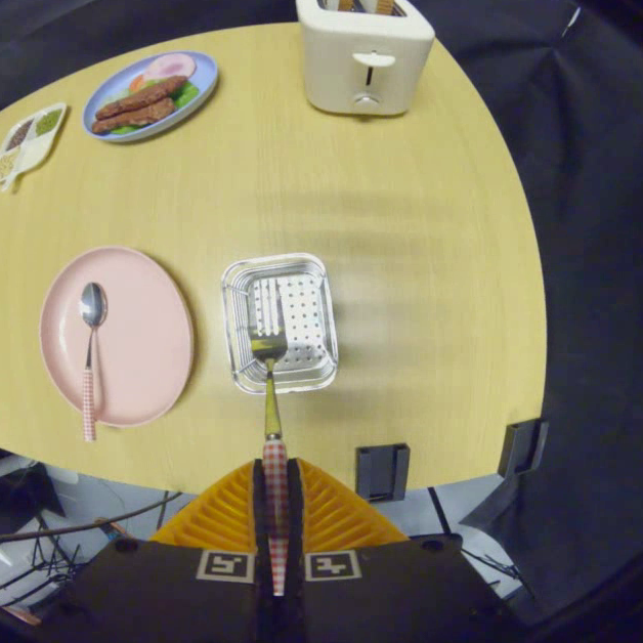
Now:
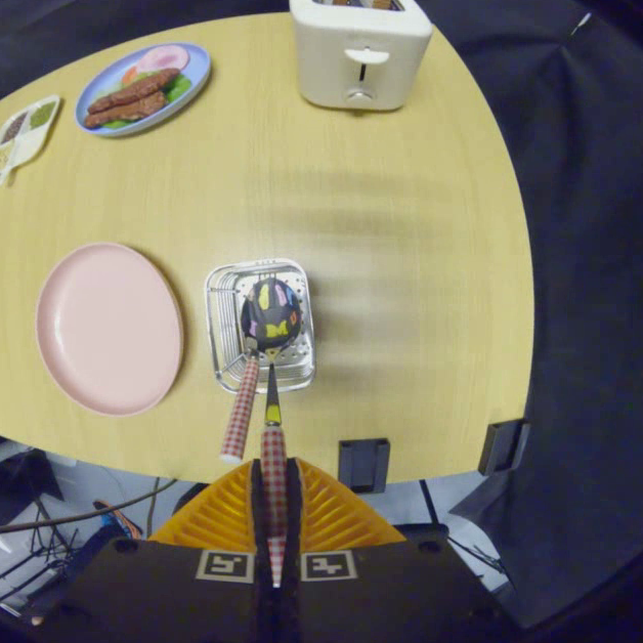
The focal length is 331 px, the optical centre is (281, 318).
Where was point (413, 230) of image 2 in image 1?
[423, 232]
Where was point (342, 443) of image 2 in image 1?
[360, 450]
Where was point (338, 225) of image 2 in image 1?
[349, 228]
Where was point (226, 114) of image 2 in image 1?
[235, 120]
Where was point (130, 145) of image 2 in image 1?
[138, 151]
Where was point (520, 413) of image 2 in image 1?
[537, 412]
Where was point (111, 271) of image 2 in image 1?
[119, 276]
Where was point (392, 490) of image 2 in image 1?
[408, 499]
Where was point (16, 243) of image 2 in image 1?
[22, 249]
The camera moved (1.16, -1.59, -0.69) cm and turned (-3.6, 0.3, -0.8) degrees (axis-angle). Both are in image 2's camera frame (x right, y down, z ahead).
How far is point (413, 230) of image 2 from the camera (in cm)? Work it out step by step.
In image 1: (423, 232)
Lens distortion: too large to triangulate
Estimated depth ≈ 31.2 cm
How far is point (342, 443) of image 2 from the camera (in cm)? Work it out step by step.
In image 1: (360, 450)
Lens distortion: too large to triangulate
Estimated depth ≈ 31.7 cm
